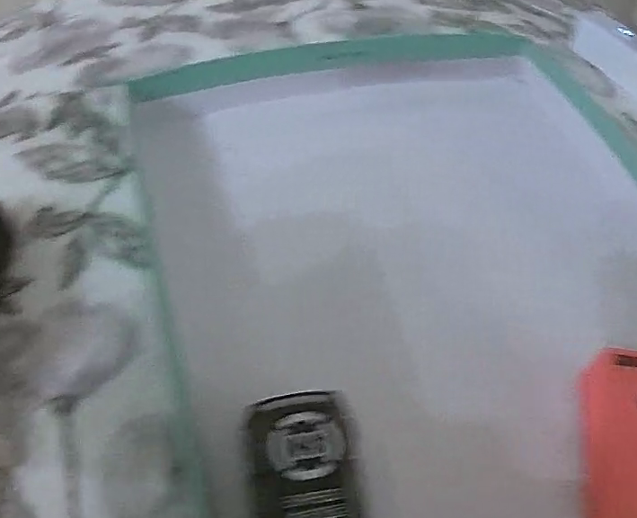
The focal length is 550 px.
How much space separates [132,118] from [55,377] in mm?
131

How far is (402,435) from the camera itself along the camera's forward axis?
0.178m

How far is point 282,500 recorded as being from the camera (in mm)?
136

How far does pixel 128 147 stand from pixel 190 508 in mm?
183

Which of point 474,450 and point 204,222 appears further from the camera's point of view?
point 204,222

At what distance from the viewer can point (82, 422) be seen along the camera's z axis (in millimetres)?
177

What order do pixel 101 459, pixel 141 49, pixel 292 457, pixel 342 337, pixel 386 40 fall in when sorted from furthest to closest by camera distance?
pixel 141 49
pixel 386 40
pixel 342 337
pixel 101 459
pixel 292 457

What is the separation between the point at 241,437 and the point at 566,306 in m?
0.144

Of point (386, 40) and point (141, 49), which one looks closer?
point (386, 40)

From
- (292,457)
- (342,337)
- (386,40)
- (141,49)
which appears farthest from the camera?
(141,49)

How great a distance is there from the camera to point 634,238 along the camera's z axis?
246 millimetres

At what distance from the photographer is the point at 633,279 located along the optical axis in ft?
0.754

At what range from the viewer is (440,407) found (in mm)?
185

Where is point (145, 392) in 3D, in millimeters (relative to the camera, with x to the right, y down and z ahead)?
(-61, 47, 185)

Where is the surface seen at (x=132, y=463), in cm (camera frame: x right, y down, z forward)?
(-6.2, 6.8, 16.8)

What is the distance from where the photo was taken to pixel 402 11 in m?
0.370

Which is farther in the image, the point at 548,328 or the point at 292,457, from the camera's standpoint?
the point at 548,328

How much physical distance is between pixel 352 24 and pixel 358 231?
7.47 inches

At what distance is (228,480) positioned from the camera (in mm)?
165

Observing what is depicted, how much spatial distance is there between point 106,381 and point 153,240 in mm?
64

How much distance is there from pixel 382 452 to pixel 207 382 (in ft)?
0.214

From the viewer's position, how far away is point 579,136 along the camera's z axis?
0.283m

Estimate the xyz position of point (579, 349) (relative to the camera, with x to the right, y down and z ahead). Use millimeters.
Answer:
(107, 29, 204)
